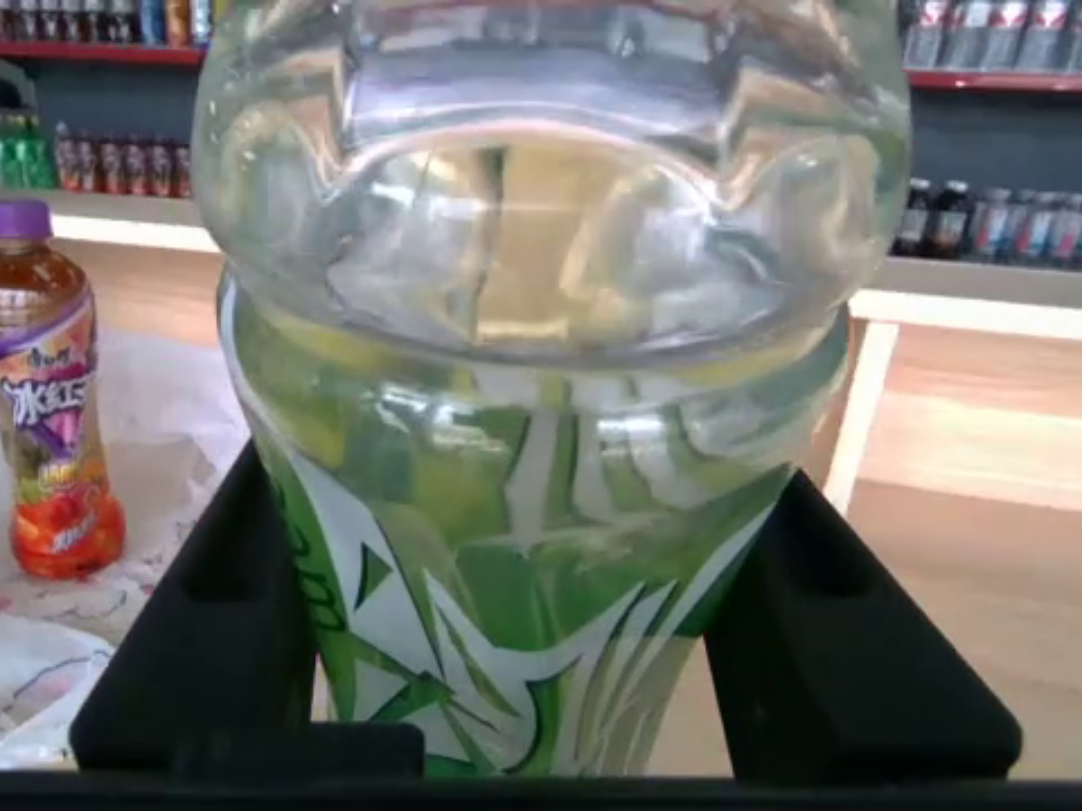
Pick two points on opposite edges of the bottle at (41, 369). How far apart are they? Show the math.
Actual size ≈ 21.9 cm
Endpoints: (10, 202), (81, 574)
Apparent size = √((81 − 10)² + (574 − 202)²) = 379 px
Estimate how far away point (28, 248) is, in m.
0.394
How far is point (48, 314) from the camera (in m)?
0.389
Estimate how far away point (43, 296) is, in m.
0.389
